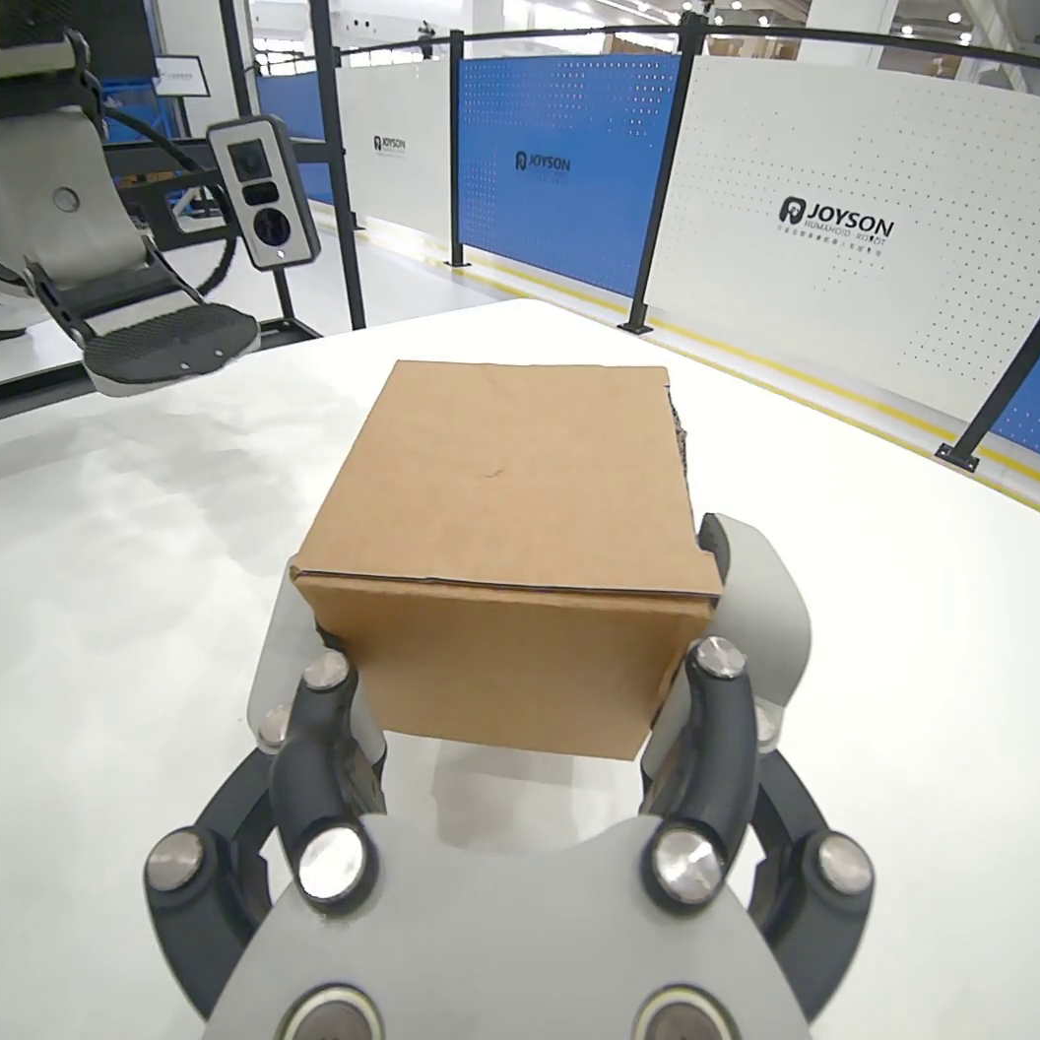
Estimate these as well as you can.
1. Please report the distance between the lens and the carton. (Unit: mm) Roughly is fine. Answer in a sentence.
That's 91 millimetres.
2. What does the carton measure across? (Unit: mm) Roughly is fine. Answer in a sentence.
I'd put it at 80 millimetres.
